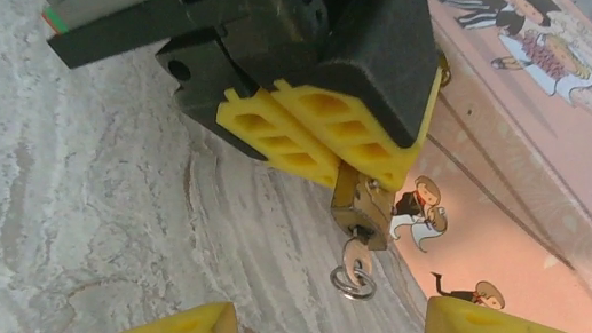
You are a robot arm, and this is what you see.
Query: With the pink tin @ (555, 165) as the goal, is the required motion of the padlock @ (363, 204) to the left or to the right in the image? Answer in JSON.
Result: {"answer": "right"}
Query: How do I get the key @ (355, 261) to the location of the padlock @ (363, 204)? Answer in camera directions: left/right, up/down, forward/back. I need it in meters. Count left and up and forward as positive. Answer in JSON.
Result: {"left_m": -0.002, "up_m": 0.018, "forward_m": -0.004}
Query: is the key @ (355, 261) down or up from the pink tin @ (555, 165) in the frame
Answer in JSON.
Result: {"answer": "down"}
